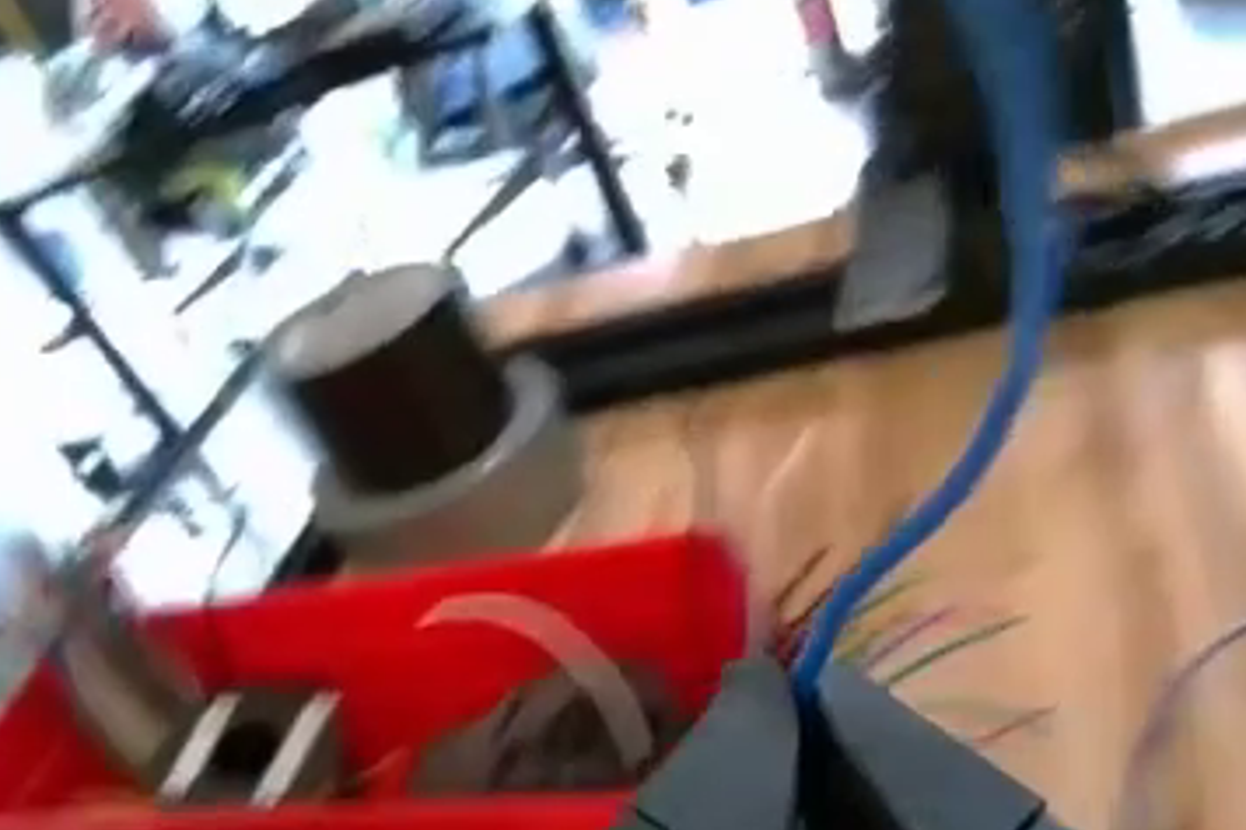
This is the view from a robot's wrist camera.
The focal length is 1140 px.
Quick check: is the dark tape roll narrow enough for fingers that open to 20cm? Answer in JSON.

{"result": true}

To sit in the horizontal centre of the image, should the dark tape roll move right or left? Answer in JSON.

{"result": "right"}

